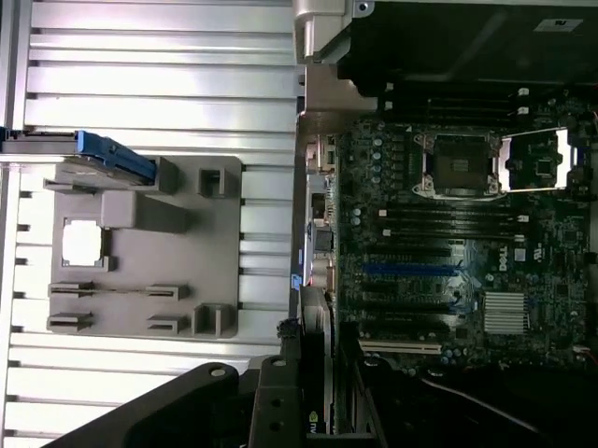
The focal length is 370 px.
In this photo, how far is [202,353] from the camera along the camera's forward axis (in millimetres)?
419

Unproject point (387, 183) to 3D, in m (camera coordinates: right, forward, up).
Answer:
(0.097, 0.400, 0.049)

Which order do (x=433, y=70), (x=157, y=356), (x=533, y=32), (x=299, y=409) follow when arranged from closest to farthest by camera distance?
(x=299, y=409)
(x=533, y=32)
(x=433, y=70)
(x=157, y=356)

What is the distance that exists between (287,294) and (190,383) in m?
0.324

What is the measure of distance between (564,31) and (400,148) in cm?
16.5

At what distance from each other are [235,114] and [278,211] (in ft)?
0.409

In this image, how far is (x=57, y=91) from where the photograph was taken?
442mm

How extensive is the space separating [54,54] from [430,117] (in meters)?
0.454

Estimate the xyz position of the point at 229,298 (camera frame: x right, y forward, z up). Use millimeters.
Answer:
(-77, 415, -79)

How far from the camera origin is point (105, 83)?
43.8 centimetres

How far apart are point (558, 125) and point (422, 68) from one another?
6.37 inches

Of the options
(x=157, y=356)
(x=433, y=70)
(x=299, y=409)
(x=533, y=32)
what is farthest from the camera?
(x=157, y=356)

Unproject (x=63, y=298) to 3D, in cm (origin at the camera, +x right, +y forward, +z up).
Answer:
(-27.1, 42.0, -8.0)

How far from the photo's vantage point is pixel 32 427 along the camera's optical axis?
0.424 metres

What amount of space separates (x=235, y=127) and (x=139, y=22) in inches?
6.97

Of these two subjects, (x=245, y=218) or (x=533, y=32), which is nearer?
(x=533, y=32)

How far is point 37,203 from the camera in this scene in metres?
0.435

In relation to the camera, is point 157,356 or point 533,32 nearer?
point 533,32

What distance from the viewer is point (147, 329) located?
407mm

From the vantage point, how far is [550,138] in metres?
0.397

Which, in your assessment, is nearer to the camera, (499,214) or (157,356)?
(499,214)

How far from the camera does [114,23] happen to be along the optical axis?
1.446ft

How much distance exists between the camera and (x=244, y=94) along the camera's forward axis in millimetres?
428
